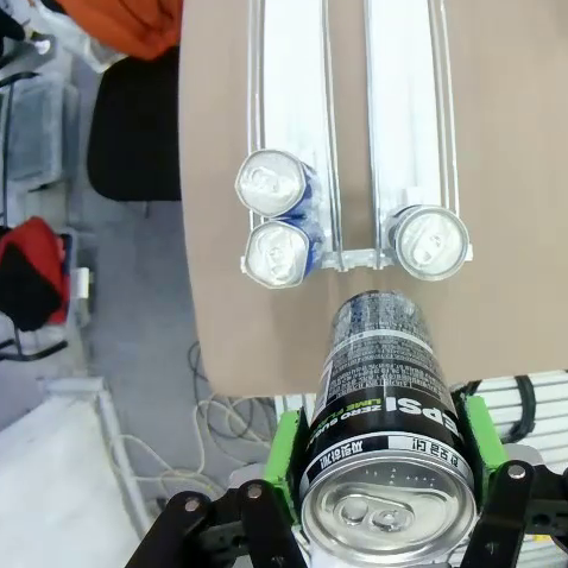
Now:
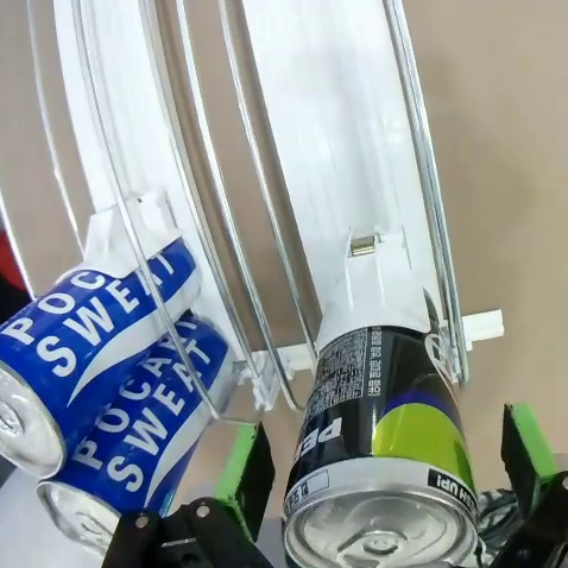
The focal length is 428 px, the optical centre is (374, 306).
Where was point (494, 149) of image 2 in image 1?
[475, 162]
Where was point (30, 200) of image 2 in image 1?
[214, 138]
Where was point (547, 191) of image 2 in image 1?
[498, 186]
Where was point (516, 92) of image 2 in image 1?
[487, 138]
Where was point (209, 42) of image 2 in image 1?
[352, 87]
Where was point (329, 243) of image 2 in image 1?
[392, 192]
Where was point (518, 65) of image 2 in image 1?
[490, 126]
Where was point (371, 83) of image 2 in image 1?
[424, 123]
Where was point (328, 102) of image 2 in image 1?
[404, 128]
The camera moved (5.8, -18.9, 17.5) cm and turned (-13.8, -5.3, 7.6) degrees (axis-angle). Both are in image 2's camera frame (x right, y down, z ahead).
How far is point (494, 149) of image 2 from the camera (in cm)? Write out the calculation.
Match in image 1: (475, 162)
Lens distortion: too large to triangulate
Estimated depth ≈ 19.9 cm
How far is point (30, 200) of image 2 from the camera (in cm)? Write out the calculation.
Match in image 1: (214, 138)
Lens distortion: too large to triangulate
Estimated depth ≈ 20.9 cm
